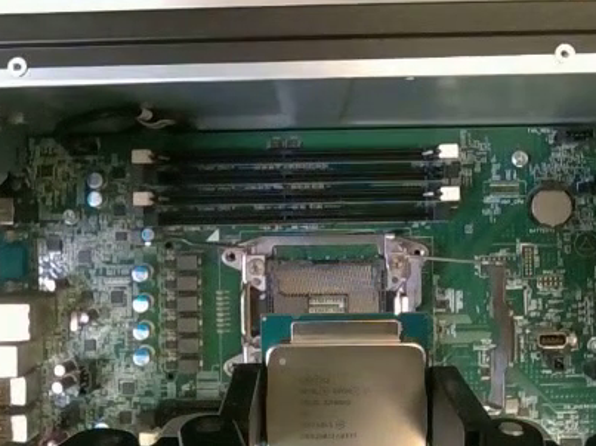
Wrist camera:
Q1. what is distance between the cpu at 340,421 and the point at 289,114
Give it in cm. Round it. Answer in a sentence.
A1. Measured in 3D, the distance from the cpu at 340,421 to the point at 289,114 is 16 centimetres.

Q2. Now find how far the point at 506,315 is from the point at 135,182. Give it in cm. Round it. Answer in a sentence.
A2. The distance separating the point at 135,182 and the point at 506,315 is roughly 20 centimetres.

Q3. In terms of depth, which comes first from the camera: the cpu at 340,421 or the point at 500,235? Answer in a sentence.
A3. Measured from the camera, the closer of the cpu at 340,421 and the point at 500,235 is the cpu at 340,421.

Q4. Does the gap between the lens and the point at 487,71 exceed 30 centimetres? True or false?
A4. False.

Q5. How far are the point at 500,235 and the point at 442,73 from each other (cm)? Round it. Answer in a sentence.
A5. distance from the point at 500,235 to the point at 442,73 is roughly 17 centimetres

